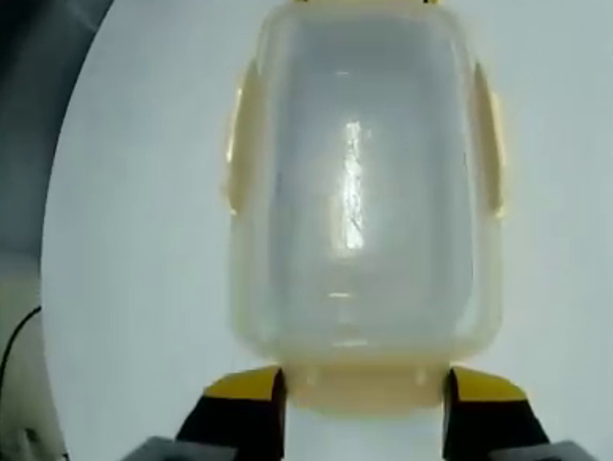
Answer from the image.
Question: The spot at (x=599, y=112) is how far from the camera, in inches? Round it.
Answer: Somewhere near 8 inches.

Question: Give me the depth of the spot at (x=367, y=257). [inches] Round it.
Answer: Looks like 7 inches.

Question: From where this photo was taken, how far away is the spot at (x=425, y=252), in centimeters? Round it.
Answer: Looks like 17 centimeters.

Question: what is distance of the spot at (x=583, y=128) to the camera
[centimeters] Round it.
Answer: I'd estimate 20 centimeters.

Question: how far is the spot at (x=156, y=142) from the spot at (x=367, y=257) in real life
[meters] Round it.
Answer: Roughly 0.19 meters.

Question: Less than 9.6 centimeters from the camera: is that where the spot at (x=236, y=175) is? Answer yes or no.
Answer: no

